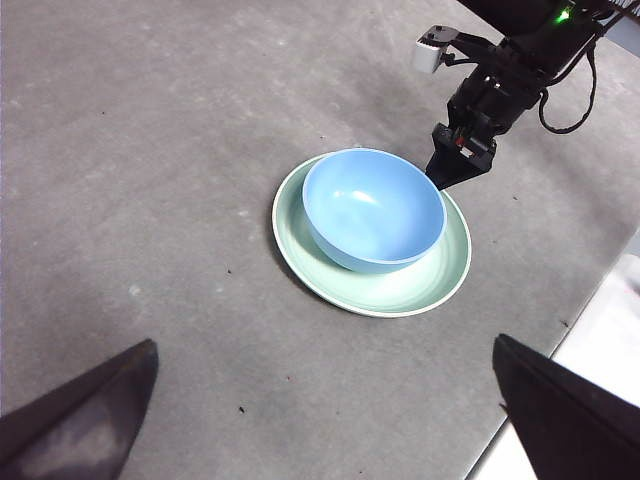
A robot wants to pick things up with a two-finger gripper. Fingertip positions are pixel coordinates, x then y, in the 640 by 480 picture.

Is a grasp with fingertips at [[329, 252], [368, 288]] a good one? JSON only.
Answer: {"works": false, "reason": "finger_hits_object"}

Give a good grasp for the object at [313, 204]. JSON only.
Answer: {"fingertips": [[336, 290], [359, 251]]}

